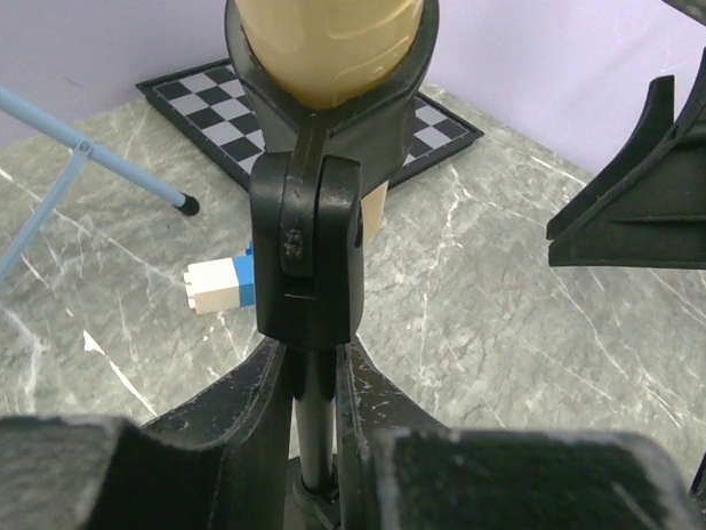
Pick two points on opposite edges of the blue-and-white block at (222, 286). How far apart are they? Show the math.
True size ≈ 4.3 cm
Endpoints: (217, 260), (226, 308)
Size in the image = √((226 - 217)² + (308 - 260)²) = 49 px
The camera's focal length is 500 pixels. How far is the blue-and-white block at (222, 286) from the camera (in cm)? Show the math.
Depth = focal length × true size / size in the image = 500 × 4.3 / 49 = 43.9 cm
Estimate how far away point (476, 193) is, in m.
0.591
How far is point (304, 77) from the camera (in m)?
0.092
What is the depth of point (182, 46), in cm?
63.0
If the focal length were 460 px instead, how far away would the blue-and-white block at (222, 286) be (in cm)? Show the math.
Depth = focal length × true size / size in the image = 460 × 4.3 / 49 = 40.4 cm
